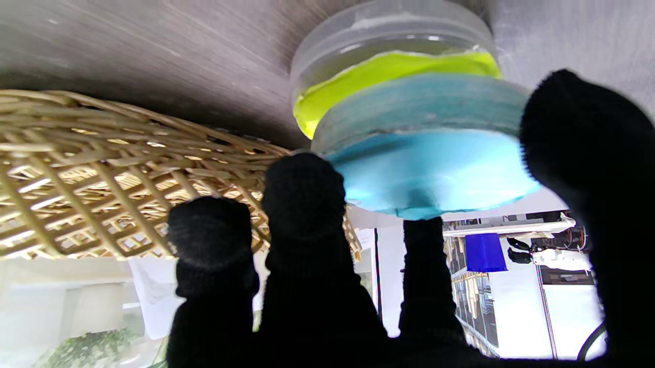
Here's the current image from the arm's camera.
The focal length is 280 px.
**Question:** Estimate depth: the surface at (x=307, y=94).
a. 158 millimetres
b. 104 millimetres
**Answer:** b

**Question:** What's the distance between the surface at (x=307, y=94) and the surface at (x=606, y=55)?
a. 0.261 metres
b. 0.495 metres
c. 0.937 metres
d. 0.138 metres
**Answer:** d

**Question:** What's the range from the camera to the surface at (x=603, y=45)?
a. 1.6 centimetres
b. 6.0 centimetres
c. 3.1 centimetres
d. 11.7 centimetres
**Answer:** d

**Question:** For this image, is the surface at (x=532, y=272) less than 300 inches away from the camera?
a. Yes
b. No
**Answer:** a

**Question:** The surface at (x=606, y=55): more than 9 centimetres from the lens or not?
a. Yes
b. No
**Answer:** a

